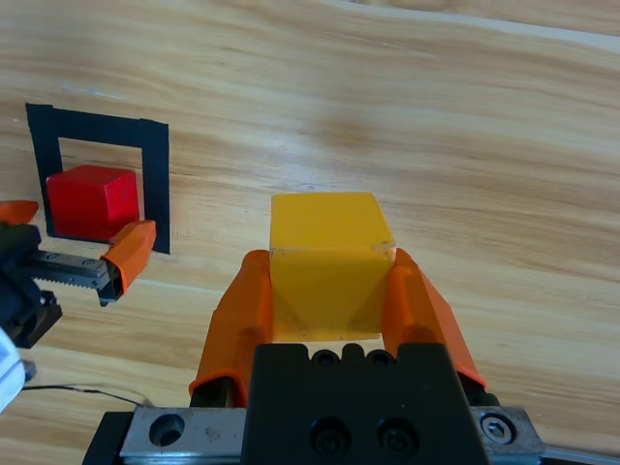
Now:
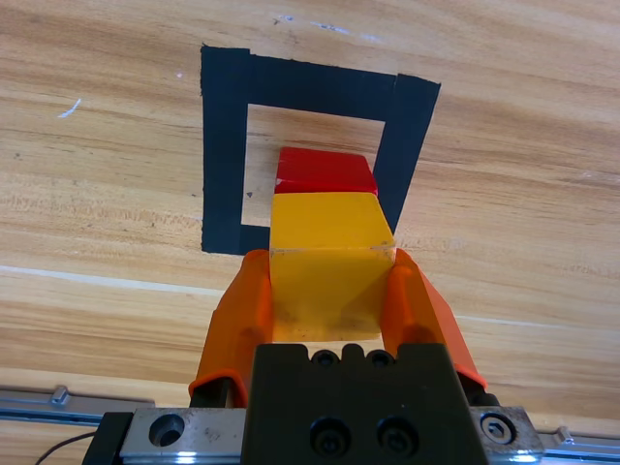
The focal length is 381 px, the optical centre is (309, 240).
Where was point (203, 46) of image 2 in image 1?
[26, 103]
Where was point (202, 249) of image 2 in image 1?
[49, 234]
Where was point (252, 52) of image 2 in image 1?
[54, 107]
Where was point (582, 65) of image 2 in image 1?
[249, 110]
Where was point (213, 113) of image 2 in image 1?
[39, 143]
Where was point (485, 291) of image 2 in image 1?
hidden
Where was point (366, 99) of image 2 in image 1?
[125, 133]
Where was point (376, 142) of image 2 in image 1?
[139, 161]
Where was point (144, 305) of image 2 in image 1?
hidden
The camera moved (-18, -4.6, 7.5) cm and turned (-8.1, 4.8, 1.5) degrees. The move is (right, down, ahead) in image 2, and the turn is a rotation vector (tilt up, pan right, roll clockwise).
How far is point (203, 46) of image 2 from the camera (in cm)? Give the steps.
Match in image 1: (26, 103)
Lens distortion: small
Corrected for the turn = (26, 103) rotated by (8.1, -4.8, -1.5) degrees = (-53, 35)
Disparity in x = -53 - 203 = -256 px
Pixels from centre = -53 - 309 = -362 px
Depth = (focal length * move right - pixels from centre * move ahead) / disparity = (381 * (-18) - (-362) * 7.5) / (-256) = (-6858 - (-2715)) / (-256) = -4143 / (-256) = 16.2 cm
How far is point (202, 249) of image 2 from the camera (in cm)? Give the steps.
Match in image 1: (49, 234)
Lens distortion: small
Corrected for the turn = (49, 234) rotated by (8.1, -4.8, -1.5) degrees = (-5, 185)
Disparity in x = -5 - 202 = -207 px
Pixels from centre = -5 - 309 = -314 px
Depth = (focal length * move right - pixels from centre * move ahead) / disparity = (381 * (-18) - (-314) * 7.5) / (-207) = (-6858 - (-2355)) / (-207) = -4503 / (-207) = 21.8 cm
